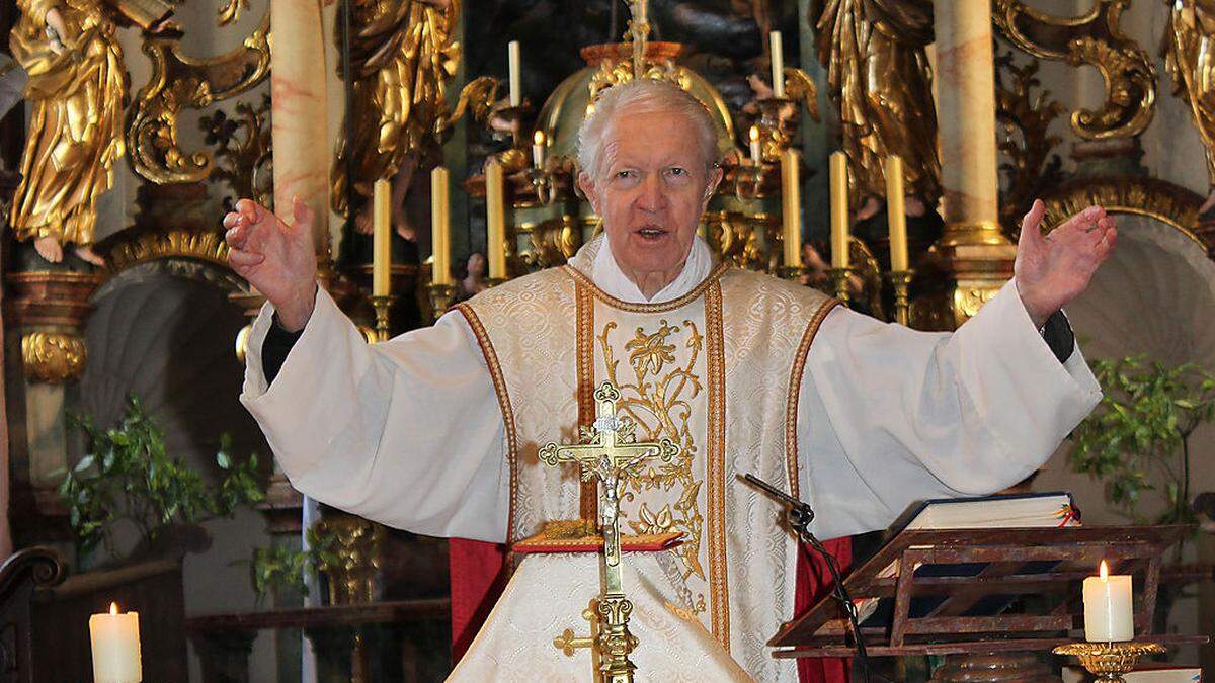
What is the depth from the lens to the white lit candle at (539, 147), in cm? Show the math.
Opposite edges: (540, 130), (537, 169)
True size across the view ≈ 13.1 cm
Size in the image = √((540 − 537)² + (169 − 130)²) = 39 px
Focal length ≈ 3650 px
Depth = focal length × true size / size in the image = 3650 × 13.1 / 39 = 1226.0 cm
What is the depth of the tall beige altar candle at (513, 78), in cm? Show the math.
Opposite edges: (514, 40), (515, 107)
True size across the view ≈ 22.7 cm
Size in the image = √((515 − 514)² + (107 − 40)²) = 67 px
Depth = focal length × true size / size in the image = 3650 × 22.7 / 67 = 1236.6 cm
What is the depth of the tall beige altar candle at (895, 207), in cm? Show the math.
Opposite edges: (894, 155), (900, 273)
True size across the view ≈ 37.4 cm
Size in the image = √((900 − 894)² + (273 − 155)²) = 118 px
Depth = focal length × true size / size in the image = 3650 × 37.4 / 118 = 1156.9 cm
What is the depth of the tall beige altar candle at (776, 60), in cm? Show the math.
Opposite edges: (774, 31), (779, 98)
True size across the view ≈ 23.4 cm
Size in the image = √((779 − 774)² + (98 − 31)²) = 67 px
Depth = focal length × true size / size in the image = 3650 × 23.4 / 67 = 1274.8 cm
